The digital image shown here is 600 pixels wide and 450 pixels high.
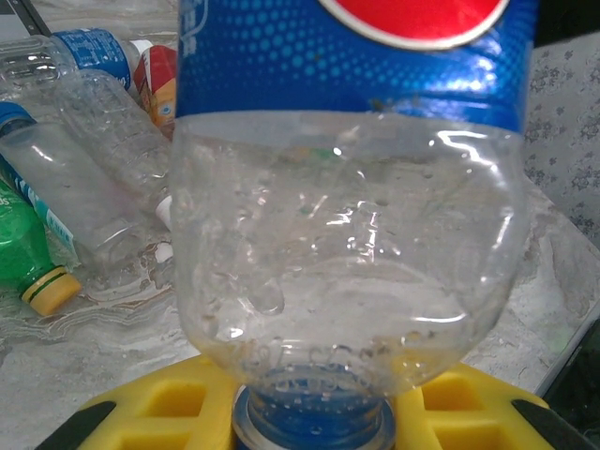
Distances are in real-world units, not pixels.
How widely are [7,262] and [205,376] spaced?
0.773 ft

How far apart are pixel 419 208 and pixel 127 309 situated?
0.262 m

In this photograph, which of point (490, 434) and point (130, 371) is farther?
point (130, 371)

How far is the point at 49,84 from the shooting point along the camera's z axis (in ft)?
1.018

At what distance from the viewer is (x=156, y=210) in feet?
0.963

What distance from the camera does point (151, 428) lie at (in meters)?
0.056

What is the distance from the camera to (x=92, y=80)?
1.027 feet

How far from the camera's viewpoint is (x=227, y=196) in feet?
0.272

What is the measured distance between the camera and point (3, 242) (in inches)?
9.08

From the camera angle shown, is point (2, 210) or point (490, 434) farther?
point (2, 210)

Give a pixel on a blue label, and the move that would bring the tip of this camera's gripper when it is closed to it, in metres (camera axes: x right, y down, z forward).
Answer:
(347,86), offset (0.007, -0.063, -0.019)

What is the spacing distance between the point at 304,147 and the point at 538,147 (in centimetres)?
73.3

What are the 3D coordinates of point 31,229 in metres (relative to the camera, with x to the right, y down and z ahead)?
(-0.184, 0.002, 0.246)

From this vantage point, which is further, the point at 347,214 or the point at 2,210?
the point at 2,210

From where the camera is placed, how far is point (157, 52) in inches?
14.02

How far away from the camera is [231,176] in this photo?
8.3 centimetres

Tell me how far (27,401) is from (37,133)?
7.50 inches

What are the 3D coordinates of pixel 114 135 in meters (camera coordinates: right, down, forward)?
(-0.154, -0.073, 0.297)
